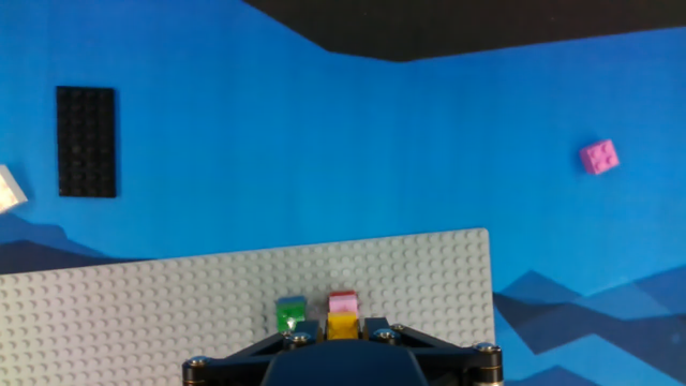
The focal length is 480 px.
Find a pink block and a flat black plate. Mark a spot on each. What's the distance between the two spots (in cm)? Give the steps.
Pink block: pixel (598, 158), depth ≈ 29.9 cm
Flat black plate: pixel (87, 142), depth ≈ 28.3 cm
Difference across the image ≈ 30.6 cm
Depth difference = 29.9 - 28.3 = 1.6 cm
Total distance = √(difference across the image² + depth difference²) = √(30.6² + 1.6²) = 30.6 cm
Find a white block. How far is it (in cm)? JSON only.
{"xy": [9, 188], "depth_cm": 27.6}
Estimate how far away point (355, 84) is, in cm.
29.2
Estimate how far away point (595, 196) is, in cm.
31.0
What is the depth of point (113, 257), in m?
0.294
